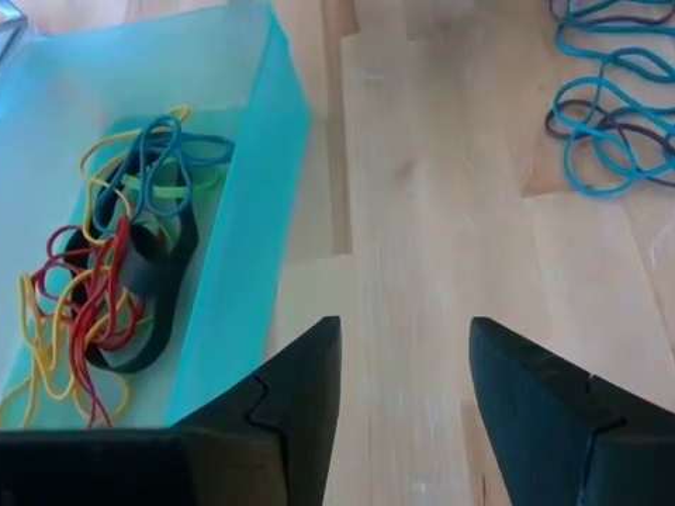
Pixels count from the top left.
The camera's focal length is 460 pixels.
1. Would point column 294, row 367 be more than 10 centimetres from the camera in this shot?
No.
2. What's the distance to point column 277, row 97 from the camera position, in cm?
23.6 centimetres.
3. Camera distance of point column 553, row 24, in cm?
24.9 centimetres.
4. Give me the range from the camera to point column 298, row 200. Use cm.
26.2 centimetres.
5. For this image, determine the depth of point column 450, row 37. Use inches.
10.6 inches.
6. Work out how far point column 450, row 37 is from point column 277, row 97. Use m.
0.116 metres.
